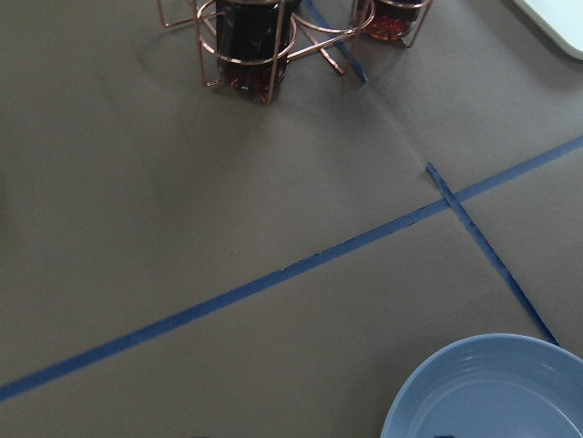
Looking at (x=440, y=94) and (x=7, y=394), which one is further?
(x=440, y=94)

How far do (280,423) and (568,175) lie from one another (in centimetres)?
31.3

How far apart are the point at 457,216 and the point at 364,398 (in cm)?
15.7

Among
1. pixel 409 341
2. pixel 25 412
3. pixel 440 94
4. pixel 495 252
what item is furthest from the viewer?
pixel 440 94

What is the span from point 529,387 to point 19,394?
31.8cm

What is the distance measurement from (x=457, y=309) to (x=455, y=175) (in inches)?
4.39

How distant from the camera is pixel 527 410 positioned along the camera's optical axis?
277mm

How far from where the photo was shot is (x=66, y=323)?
26.2 centimetres

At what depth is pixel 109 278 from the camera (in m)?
0.276

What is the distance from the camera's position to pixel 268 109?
0.350 metres

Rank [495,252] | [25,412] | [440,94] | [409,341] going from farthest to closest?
1. [440,94]
2. [495,252]
3. [409,341]
4. [25,412]

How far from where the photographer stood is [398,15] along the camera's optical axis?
0.379m

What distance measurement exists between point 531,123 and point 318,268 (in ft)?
0.814

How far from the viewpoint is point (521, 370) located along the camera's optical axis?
0.281m

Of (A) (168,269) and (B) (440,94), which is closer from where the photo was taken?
(A) (168,269)

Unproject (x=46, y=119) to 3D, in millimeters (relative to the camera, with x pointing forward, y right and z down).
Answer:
(315, -182, -75)

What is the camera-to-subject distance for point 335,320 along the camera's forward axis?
287mm

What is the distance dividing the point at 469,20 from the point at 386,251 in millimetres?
276

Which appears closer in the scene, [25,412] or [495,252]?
[25,412]

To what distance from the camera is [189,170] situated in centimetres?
31.7

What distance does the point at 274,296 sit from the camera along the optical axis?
0.287 meters

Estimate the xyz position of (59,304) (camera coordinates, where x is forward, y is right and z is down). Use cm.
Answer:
(26.6, -14.6, 5.2)

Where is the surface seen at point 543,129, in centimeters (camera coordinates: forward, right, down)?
(38.4, 22.8, -8.4)
